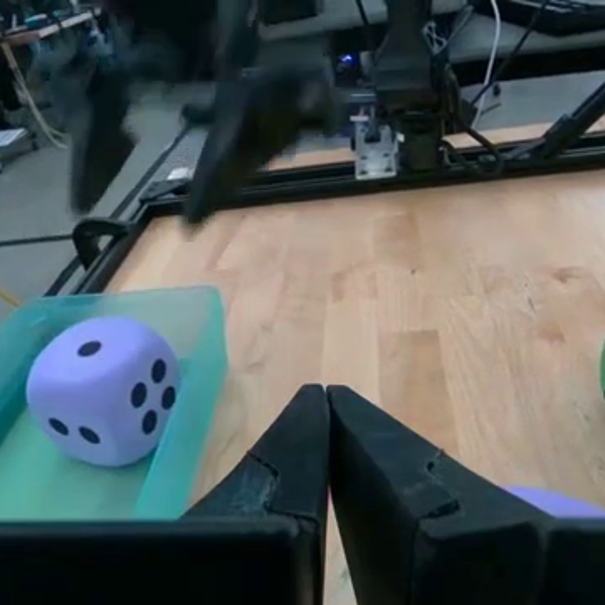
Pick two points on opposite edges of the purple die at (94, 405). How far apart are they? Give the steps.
True span ~ 10.2 cm
Edge pixels: (74, 457), (129, 320)
Apparent span = sqrt((129 - 74)**2 + (457 - 320)**2) = 148 px
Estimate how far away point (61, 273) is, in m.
2.45
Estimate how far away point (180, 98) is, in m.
0.30
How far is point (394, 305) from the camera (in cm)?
48.3
